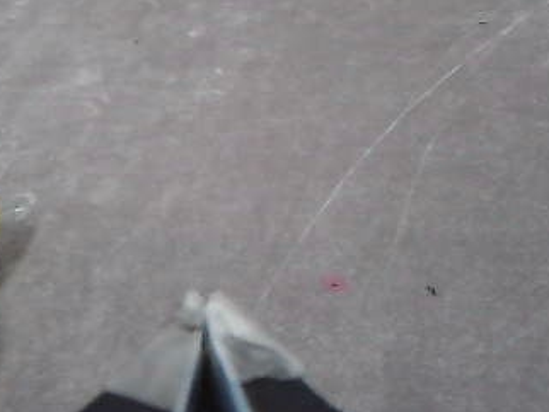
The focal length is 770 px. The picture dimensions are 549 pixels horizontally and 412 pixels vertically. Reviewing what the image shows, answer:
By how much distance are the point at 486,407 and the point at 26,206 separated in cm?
22.7

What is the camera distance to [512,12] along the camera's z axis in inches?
20.05

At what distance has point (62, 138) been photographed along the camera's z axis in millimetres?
419

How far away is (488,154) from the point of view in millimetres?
381

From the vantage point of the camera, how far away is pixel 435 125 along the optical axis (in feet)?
1.33

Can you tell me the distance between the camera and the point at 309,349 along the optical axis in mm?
287

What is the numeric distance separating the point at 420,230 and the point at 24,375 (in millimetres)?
173

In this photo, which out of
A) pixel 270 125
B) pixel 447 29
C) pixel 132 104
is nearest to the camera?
pixel 270 125

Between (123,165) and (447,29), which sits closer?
(123,165)

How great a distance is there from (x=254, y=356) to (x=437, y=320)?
20.0cm

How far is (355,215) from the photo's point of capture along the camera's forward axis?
349 millimetres

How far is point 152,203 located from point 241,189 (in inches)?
1.70

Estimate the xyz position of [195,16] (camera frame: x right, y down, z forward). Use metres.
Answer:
(-0.057, -0.137, 0.546)

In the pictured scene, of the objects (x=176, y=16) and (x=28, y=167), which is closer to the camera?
(x=28, y=167)

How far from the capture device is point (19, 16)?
22.45 inches

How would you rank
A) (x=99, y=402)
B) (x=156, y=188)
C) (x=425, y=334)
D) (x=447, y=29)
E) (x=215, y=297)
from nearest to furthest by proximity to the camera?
(x=99, y=402)
(x=425, y=334)
(x=215, y=297)
(x=156, y=188)
(x=447, y=29)

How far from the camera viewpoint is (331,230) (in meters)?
0.34

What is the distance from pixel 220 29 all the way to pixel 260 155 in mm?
165

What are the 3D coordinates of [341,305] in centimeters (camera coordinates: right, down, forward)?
(2.6, 3.9, 30.5)

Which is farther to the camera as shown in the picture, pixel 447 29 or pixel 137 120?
pixel 447 29

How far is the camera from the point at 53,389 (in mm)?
278

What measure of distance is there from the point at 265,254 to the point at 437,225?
2.98 inches

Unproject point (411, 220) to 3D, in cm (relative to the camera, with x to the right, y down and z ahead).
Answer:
(6.0, 0.6, 34.5)
